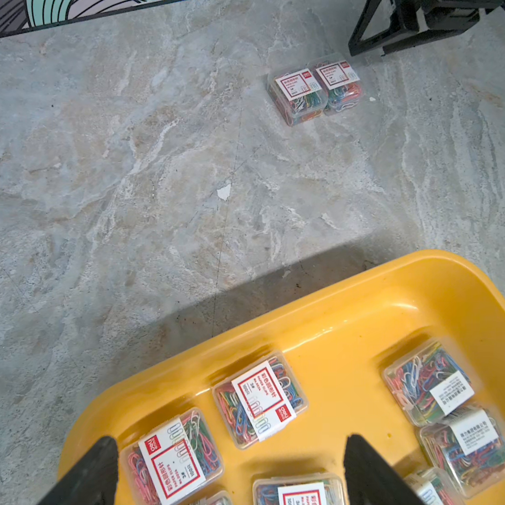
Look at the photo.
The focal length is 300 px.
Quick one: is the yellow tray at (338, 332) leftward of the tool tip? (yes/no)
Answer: No.
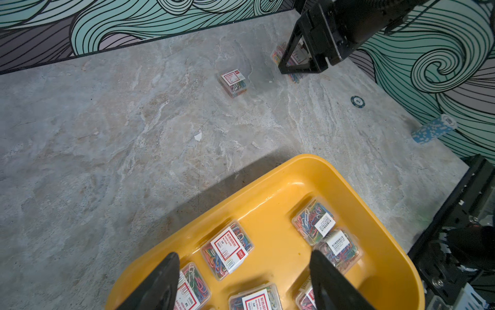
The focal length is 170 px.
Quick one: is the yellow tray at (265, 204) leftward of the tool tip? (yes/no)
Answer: No.
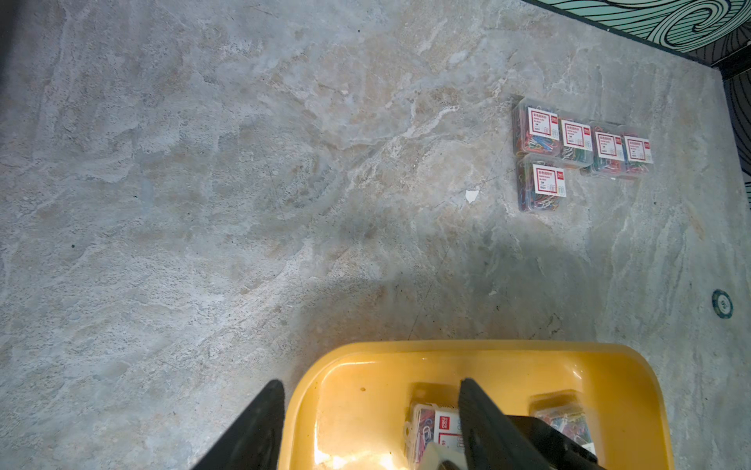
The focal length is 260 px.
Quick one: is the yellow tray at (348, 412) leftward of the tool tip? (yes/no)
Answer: Yes.
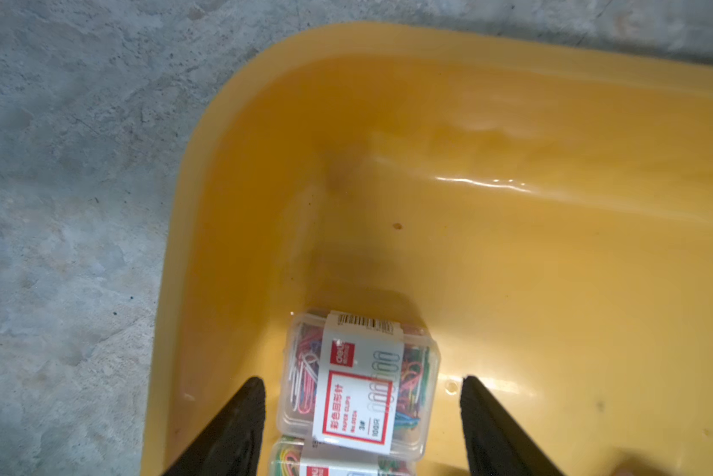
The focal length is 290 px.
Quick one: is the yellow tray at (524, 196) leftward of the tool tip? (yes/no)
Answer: No.
